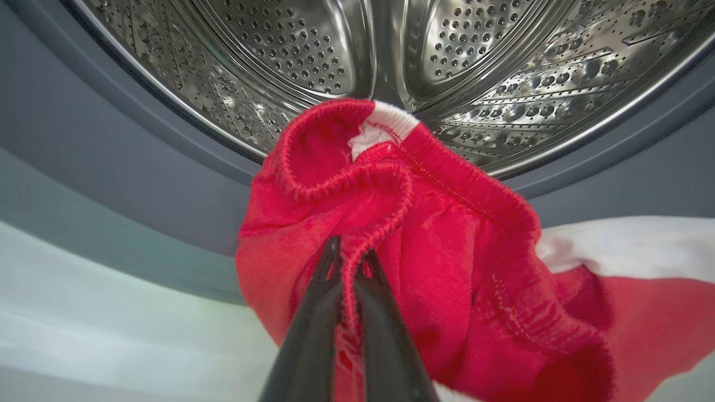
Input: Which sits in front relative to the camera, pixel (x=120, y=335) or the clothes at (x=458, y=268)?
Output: The clothes at (x=458, y=268).
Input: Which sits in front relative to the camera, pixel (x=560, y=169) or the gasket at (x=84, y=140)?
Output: The gasket at (x=84, y=140).
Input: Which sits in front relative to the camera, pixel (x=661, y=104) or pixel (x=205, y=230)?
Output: Pixel (x=205, y=230).
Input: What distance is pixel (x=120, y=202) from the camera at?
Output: 9.2 centimetres.
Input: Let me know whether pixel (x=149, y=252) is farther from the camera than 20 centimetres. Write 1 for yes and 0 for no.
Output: 0
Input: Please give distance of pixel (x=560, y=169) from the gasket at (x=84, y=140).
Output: 22.7 centimetres.
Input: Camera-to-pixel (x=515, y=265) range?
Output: 10.5 centimetres.
